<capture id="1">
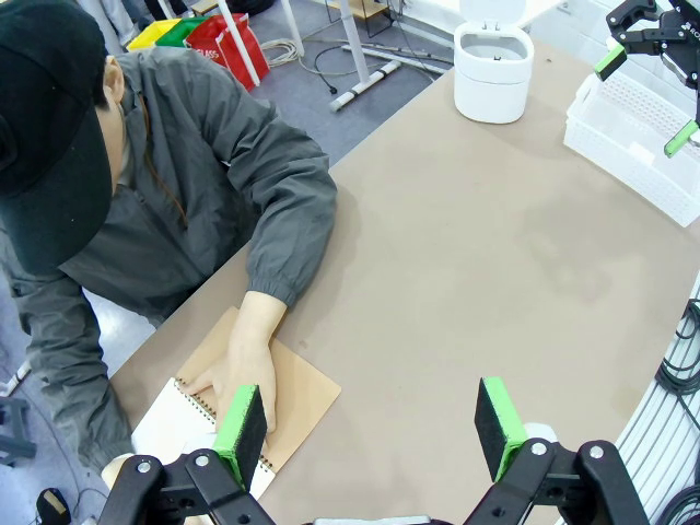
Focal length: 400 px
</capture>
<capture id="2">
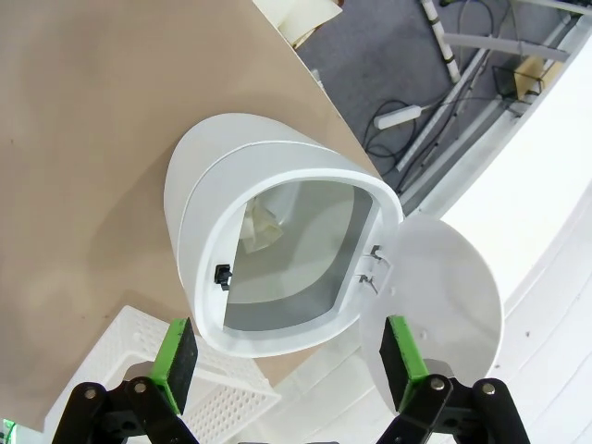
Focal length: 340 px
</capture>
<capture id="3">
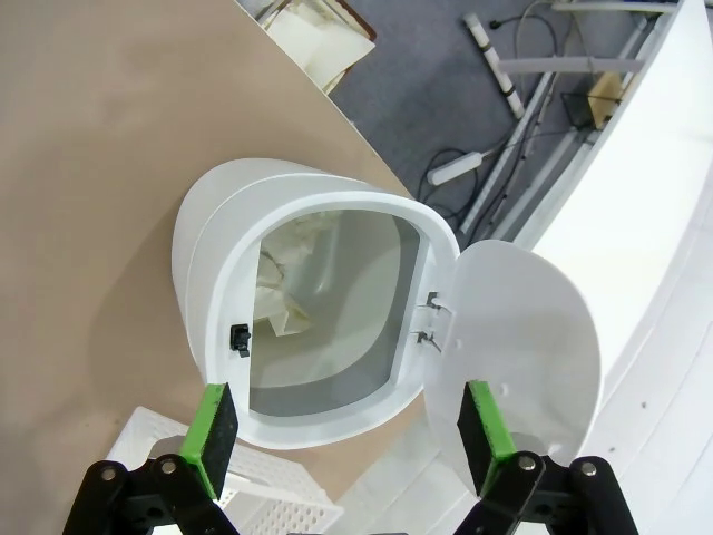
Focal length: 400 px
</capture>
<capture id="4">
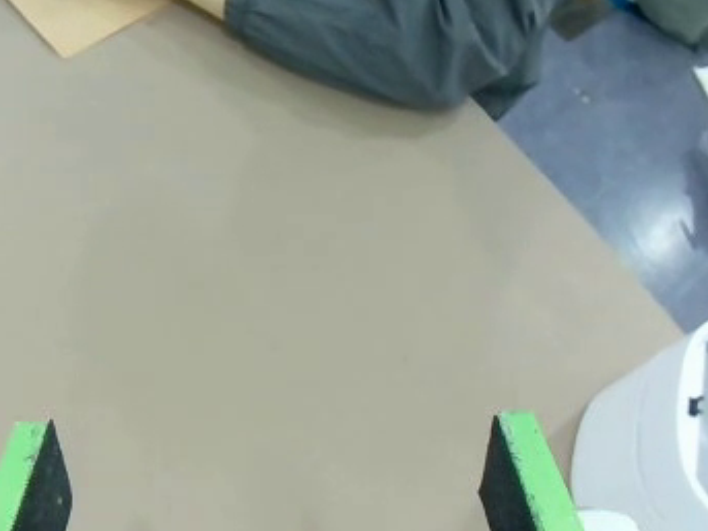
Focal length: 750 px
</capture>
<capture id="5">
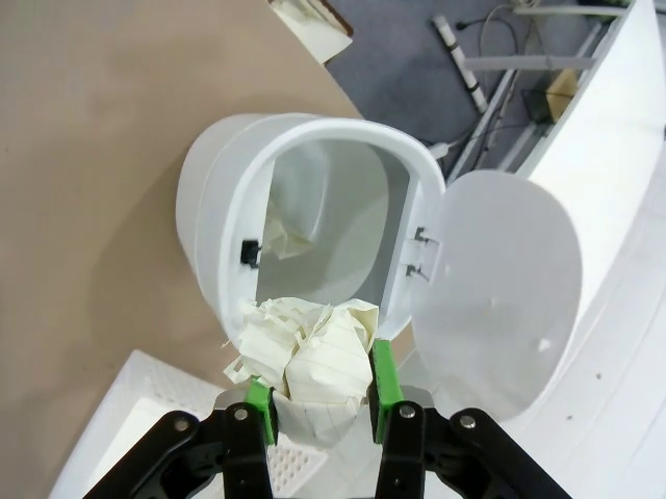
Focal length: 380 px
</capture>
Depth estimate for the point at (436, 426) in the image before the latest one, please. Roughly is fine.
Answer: roughly 50 centimetres
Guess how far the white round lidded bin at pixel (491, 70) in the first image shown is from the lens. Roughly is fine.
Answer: roughly 53 centimetres
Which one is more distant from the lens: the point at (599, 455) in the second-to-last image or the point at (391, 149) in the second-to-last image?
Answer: the point at (391, 149) in the second-to-last image
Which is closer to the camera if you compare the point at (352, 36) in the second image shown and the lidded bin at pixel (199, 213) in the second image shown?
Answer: the lidded bin at pixel (199, 213) in the second image shown
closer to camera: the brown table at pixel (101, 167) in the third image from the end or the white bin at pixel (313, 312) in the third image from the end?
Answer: the brown table
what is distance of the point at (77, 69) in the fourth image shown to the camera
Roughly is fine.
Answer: roughly 57 centimetres
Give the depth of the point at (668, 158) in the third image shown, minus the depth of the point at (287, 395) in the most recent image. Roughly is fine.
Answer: 52 centimetres
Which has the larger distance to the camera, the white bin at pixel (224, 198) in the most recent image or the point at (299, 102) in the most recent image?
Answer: the point at (299, 102) in the most recent image
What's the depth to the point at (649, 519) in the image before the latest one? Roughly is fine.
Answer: roughly 42 centimetres
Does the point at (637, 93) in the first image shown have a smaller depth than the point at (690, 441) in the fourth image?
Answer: no
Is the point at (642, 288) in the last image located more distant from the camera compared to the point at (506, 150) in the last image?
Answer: no
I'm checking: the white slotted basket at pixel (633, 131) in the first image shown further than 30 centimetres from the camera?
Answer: yes
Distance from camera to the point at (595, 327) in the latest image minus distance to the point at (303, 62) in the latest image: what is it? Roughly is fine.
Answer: roughly 87 centimetres
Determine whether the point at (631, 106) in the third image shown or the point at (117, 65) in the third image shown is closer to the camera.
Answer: the point at (117, 65) in the third image shown
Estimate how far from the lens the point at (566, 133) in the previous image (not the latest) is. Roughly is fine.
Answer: roughly 185 centimetres
